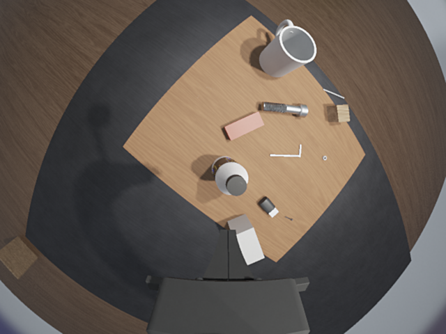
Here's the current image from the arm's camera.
Prompt: In the wrist cam view, is the bolt near (286, 109) up or down from where the gripper points, and by how much? (Unit: meters) Tell me briefly.
Response: Just 0.097 m up.

Prompt: How far do the fingertips need to slide left or right to match up with the plug near (268, 206)? (Unit: meters) Tell me briefly.
Response: For the plug near (268, 206): 0.091 m to the right.

Prompt: Sideways adjustment for the bottle near (230, 176)? (Unit: meters) Tell me briefly.
Response: 0.004 m to the right, more or less.

